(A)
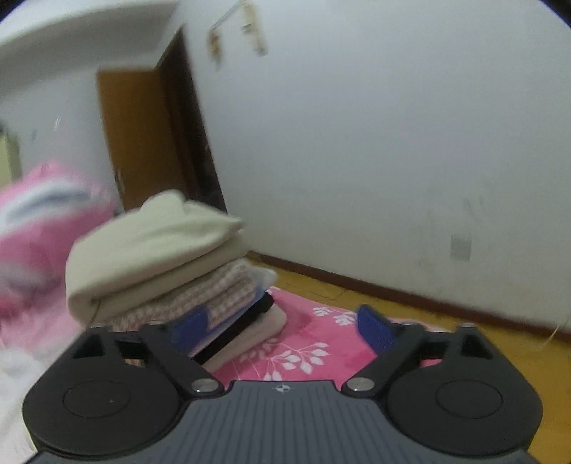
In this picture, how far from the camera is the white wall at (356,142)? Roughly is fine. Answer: 101 cm.
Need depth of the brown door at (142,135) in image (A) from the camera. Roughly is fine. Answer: 209 cm.
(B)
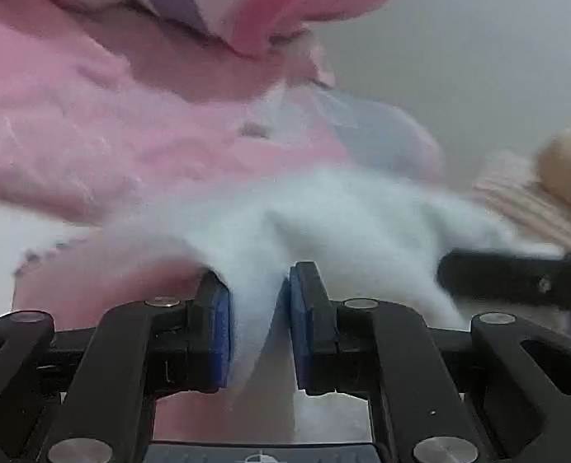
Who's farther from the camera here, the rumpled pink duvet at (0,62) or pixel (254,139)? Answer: Pixel (254,139).
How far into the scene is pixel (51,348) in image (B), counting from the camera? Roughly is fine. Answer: 9 cm.
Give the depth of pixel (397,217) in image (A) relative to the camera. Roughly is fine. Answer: 102 cm.
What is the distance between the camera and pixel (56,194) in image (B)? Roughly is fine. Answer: 39 cm.
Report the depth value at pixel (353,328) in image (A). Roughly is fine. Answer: 37 cm.
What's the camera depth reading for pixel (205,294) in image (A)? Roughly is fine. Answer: 30 cm.
